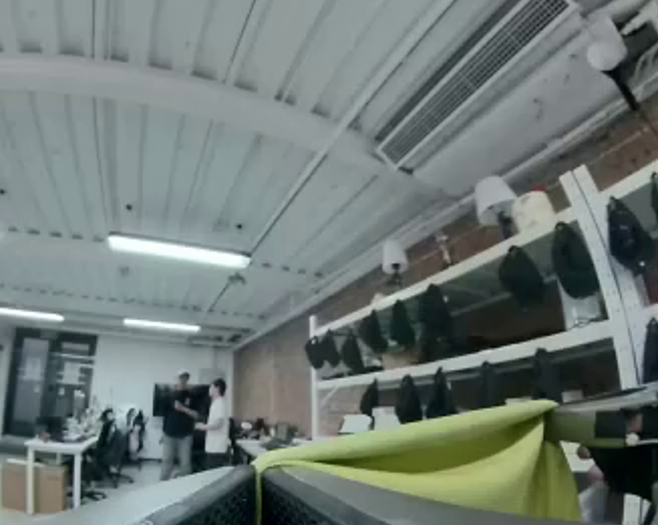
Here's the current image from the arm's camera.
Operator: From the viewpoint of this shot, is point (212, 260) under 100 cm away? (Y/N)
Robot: N.
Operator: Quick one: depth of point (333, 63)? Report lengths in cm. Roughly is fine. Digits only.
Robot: 157
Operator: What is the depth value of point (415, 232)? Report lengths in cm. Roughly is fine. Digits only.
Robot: 248
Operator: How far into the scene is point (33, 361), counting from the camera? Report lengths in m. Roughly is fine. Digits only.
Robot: 3.70
